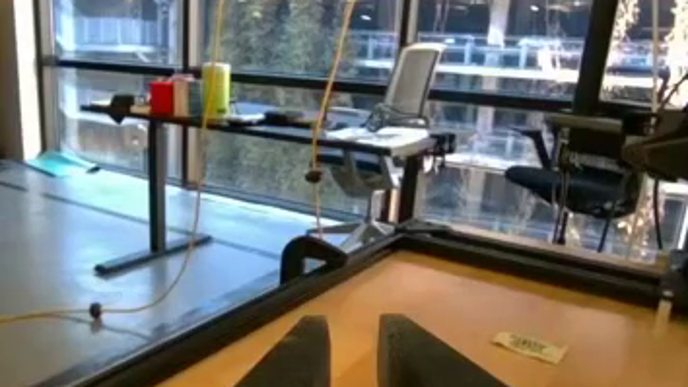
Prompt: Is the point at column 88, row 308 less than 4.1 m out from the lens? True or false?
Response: True.

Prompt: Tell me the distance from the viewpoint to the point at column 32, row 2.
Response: I'd estimate 4.13 m.

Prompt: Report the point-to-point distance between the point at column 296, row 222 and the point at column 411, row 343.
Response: 3.72 m or so.

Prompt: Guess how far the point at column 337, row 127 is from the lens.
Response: Roughly 2.48 m from the viewpoint.

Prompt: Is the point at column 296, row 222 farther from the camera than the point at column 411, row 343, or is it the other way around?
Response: The point at column 296, row 222, I'd say.

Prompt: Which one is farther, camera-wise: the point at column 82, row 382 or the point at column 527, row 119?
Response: Looks like the point at column 527, row 119.

